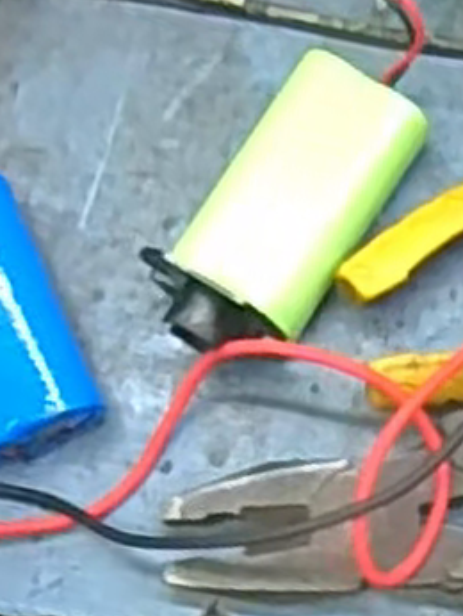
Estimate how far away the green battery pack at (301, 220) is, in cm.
33.0
